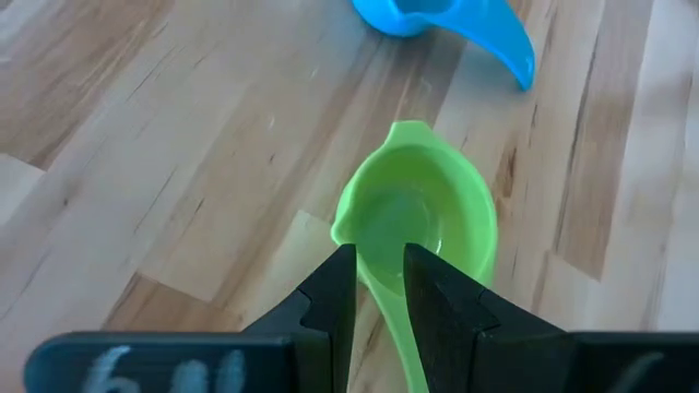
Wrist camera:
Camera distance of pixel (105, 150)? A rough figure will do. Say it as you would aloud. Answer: Thirteen centimetres.
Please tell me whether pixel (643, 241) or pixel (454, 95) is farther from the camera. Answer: Pixel (643, 241).
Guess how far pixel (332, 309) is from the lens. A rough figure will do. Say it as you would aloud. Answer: Seven centimetres.
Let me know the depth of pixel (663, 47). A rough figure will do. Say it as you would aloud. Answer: Twenty-seven centimetres.
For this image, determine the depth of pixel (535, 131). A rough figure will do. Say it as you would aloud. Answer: Twenty-one centimetres.
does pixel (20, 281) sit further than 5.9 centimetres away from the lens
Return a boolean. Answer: True
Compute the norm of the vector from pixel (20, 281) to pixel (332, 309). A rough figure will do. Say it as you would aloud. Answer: Twelve centimetres.
